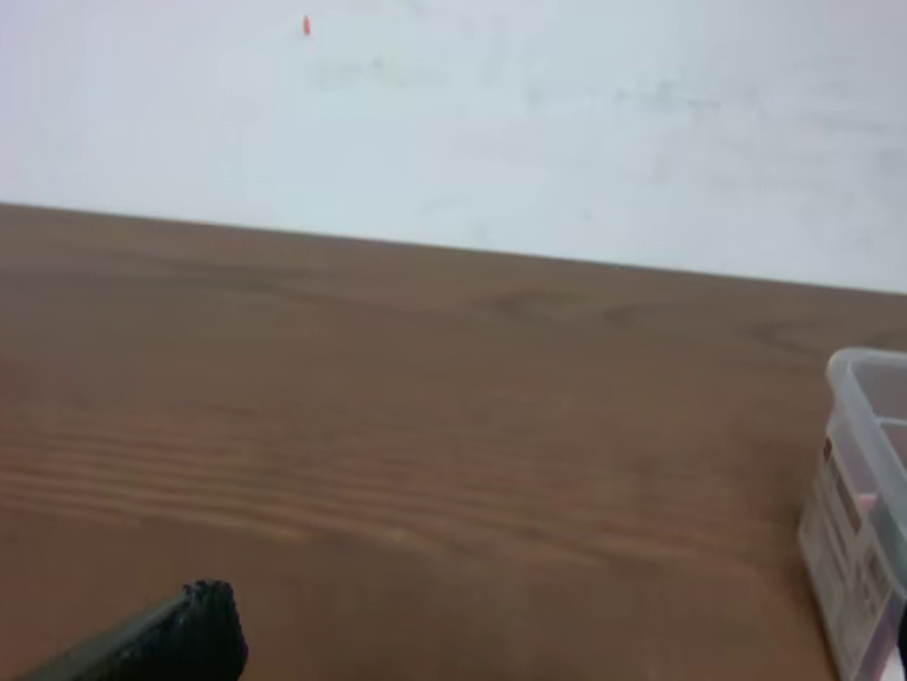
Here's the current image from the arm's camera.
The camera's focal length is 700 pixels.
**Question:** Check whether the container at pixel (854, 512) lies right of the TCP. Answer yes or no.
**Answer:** yes

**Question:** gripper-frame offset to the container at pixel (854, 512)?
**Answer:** right by 11.7 cm, down by 9.9 cm, forward by 14.7 cm

